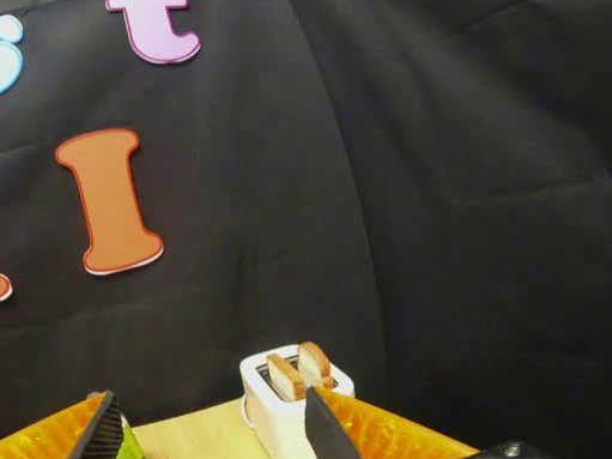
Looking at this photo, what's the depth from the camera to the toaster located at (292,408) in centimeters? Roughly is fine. Close to 43 centimetres.
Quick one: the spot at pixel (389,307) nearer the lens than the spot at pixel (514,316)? no
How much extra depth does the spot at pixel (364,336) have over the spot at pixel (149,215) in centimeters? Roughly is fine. My estimate is 21 centimetres.
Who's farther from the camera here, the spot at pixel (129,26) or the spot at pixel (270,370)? That would be the spot at pixel (129,26).
